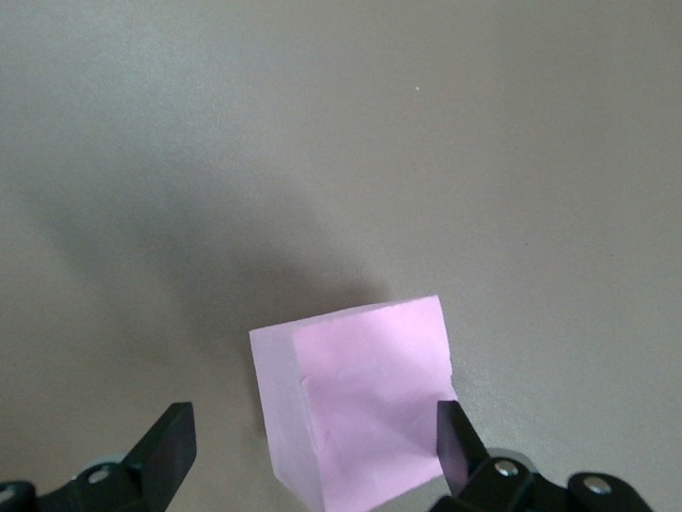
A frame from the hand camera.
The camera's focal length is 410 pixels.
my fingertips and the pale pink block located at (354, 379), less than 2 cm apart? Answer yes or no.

no

